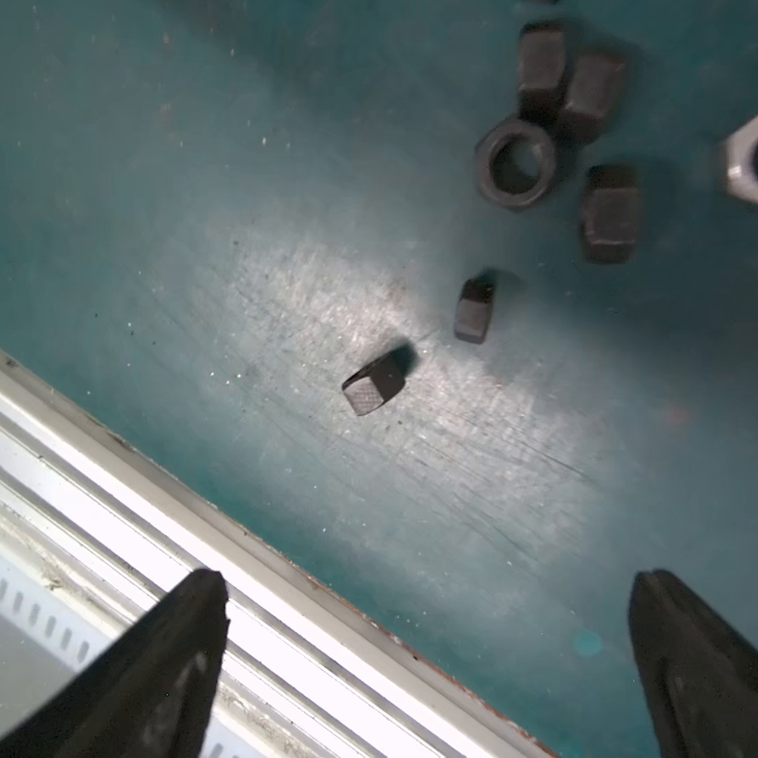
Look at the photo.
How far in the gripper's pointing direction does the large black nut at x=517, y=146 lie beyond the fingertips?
0.10m
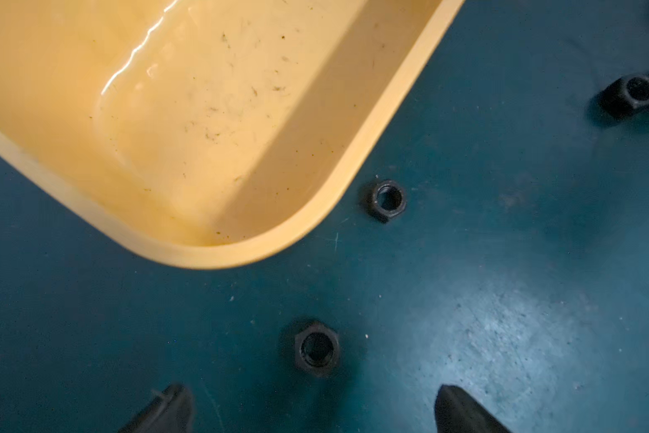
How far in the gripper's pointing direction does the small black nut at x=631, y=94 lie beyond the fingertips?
0.10m
